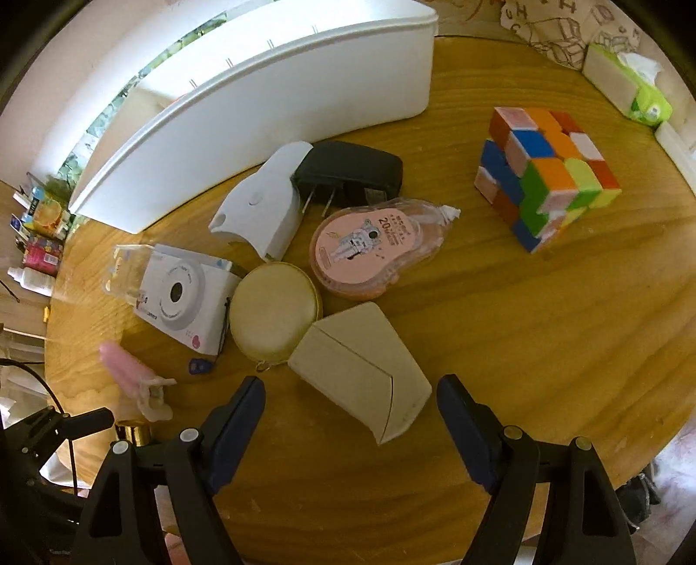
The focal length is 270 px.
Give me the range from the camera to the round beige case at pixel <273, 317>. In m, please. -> 0.13
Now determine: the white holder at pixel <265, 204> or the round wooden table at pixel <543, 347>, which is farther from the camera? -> white holder
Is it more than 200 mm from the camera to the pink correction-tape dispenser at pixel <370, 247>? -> No.
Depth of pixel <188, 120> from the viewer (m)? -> 0.11
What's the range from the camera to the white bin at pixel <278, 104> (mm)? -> 123
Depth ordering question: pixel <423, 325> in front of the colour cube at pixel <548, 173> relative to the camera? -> No.
